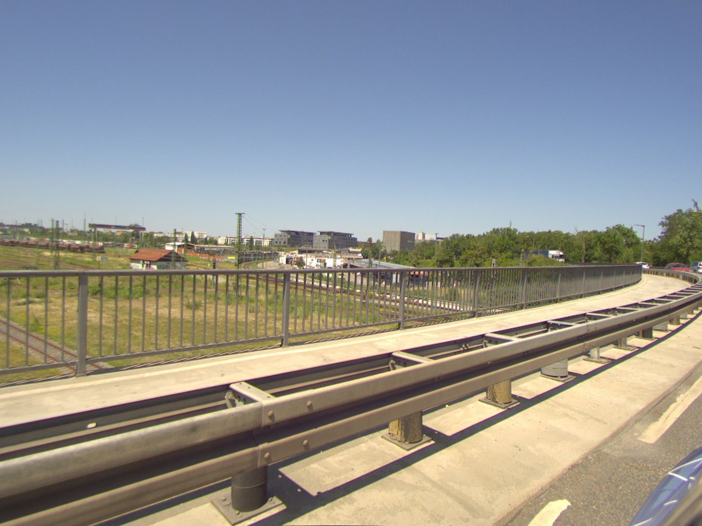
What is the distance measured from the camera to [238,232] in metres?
69.7

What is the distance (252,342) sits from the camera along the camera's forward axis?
136 ft

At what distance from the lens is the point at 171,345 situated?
38766 millimetres

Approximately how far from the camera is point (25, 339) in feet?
133

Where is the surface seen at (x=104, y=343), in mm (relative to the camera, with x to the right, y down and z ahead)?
(-22113, 6966, 38208)

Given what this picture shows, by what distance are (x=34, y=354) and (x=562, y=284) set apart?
40352mm

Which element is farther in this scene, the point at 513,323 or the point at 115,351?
the point at 115,351

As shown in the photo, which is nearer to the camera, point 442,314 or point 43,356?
point 442,314

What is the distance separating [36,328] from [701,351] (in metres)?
52.4

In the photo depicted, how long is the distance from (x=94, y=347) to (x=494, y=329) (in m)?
39.2

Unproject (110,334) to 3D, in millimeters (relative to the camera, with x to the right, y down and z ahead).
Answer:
(-23669, 6755, 41918)

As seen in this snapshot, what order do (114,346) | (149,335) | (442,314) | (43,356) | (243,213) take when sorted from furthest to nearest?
(243,213), (149,335), (114,346), (43,356), (442,314)

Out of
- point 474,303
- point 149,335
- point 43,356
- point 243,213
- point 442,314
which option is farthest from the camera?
point 243,213

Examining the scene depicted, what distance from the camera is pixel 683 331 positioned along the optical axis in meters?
8.70

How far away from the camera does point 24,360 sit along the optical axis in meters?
32.4

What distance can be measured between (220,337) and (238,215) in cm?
3055

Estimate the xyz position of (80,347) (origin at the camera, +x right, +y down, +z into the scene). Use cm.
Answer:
(-2389, 717, 3748)

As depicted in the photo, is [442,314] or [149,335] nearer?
[442,314]

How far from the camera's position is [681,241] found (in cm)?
7252

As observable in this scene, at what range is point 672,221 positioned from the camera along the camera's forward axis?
76319 millimetres

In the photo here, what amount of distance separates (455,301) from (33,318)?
49537 millimetres

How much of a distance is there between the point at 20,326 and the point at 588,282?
53.9 metres

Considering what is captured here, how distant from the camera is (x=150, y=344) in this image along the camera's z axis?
38824 millimetres
